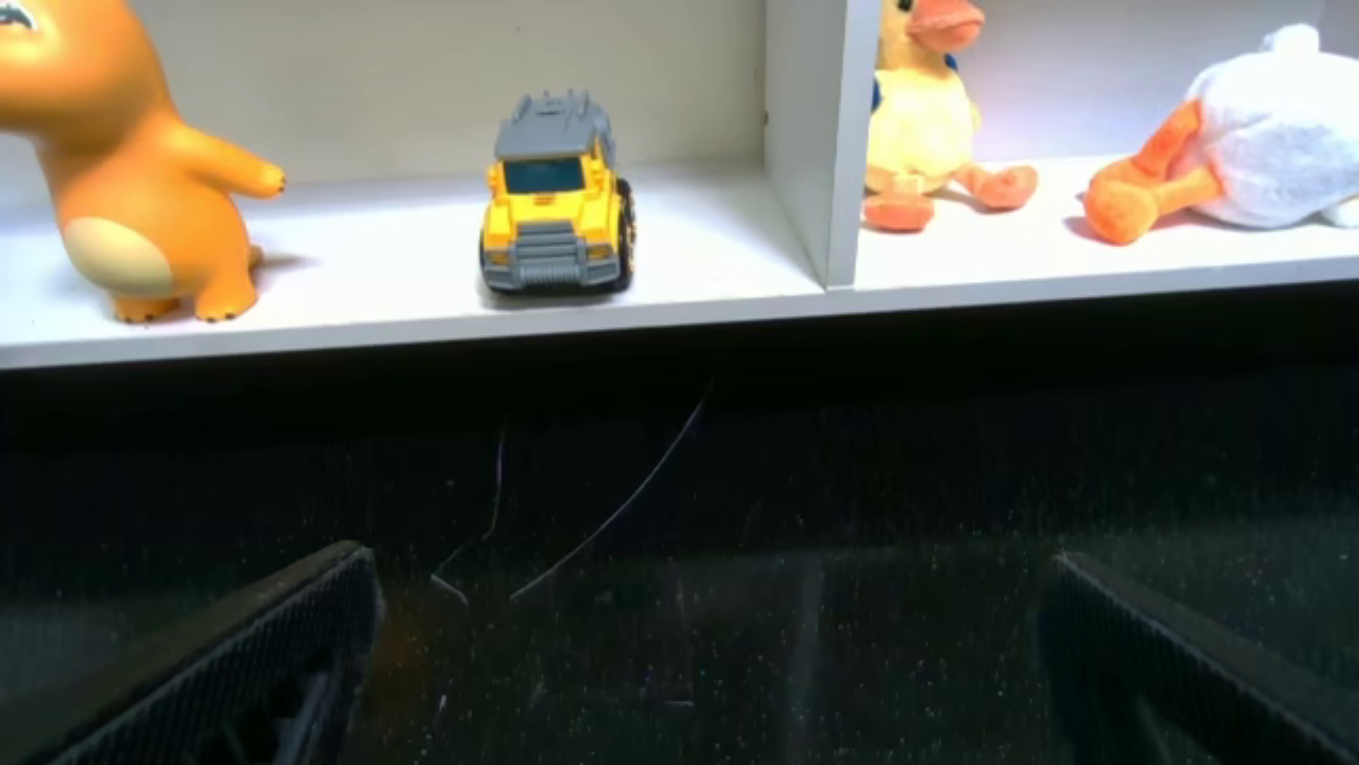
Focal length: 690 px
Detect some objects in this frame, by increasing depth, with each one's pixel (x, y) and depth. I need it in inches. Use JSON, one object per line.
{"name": "orange dinosaur figurine", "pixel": [145, 209], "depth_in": 10.5}
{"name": "yellow toy truck", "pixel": [559, 213], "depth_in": 10.7}
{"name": "white plush toy", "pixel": [1268, 137], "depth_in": 11.6}
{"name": "yellow duck plush toy", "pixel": [924, 122], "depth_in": 13.5}

